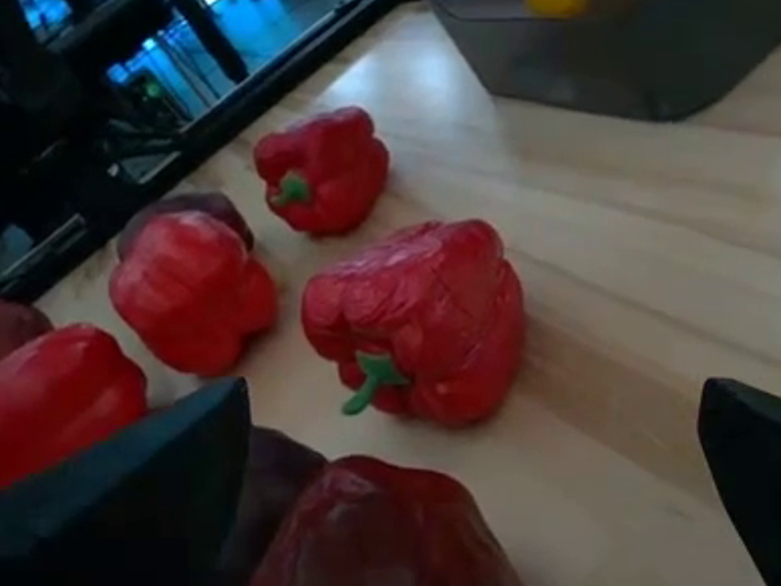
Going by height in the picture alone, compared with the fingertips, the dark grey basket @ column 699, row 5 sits higher.
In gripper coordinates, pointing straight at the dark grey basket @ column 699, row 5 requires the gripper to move up.
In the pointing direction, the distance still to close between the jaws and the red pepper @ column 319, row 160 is 26.9 cm.
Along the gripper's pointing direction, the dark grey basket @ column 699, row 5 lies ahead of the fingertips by 19.7 cm.
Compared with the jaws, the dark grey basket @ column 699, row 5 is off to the right.
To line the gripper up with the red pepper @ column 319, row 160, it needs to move 6.6 cm to the left.
